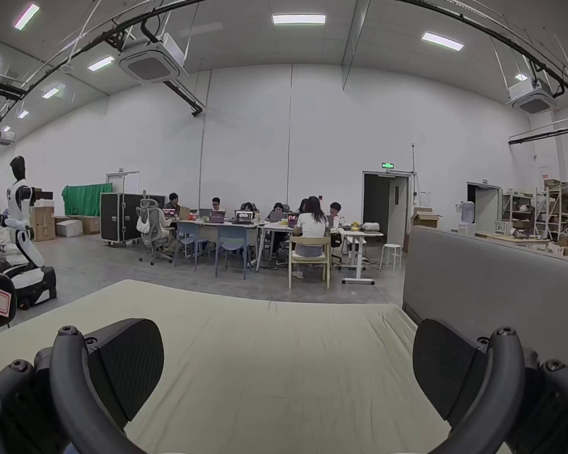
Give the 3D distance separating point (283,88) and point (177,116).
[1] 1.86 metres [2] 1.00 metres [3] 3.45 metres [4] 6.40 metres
[3] 3.45 metres
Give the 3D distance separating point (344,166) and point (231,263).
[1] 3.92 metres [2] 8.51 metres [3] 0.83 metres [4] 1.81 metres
[1] 3.92 metres
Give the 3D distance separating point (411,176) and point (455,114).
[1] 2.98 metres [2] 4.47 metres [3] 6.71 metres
[1] 2.98 metres
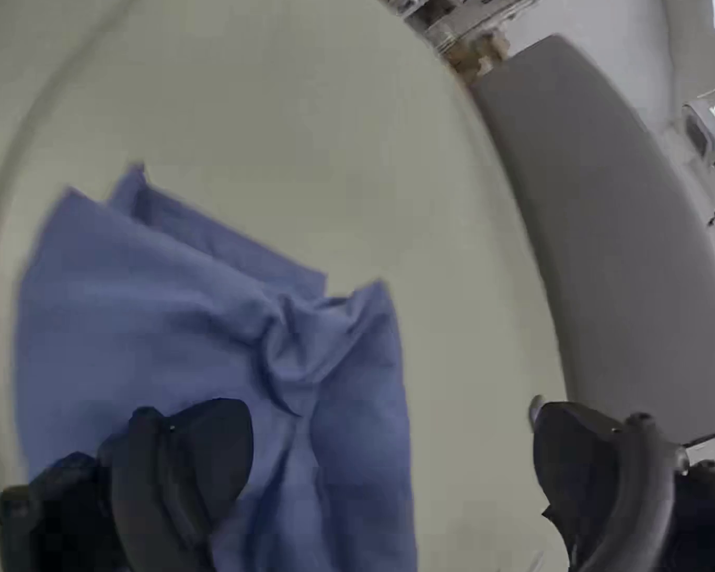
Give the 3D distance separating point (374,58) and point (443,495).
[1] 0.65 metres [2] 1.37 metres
[1] 0.65 metres
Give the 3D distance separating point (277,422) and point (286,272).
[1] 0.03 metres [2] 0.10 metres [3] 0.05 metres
[2] 0.10 metres
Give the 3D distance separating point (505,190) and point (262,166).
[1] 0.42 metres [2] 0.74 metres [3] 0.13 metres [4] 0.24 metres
[2] 0.74 metres
